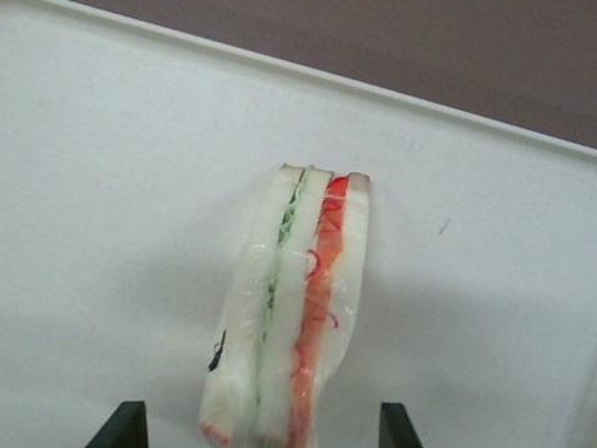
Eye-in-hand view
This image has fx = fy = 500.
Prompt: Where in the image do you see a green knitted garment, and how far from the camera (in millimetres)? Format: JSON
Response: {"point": null, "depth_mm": null}

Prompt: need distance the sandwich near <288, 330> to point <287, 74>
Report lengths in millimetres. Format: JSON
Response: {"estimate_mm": 127}

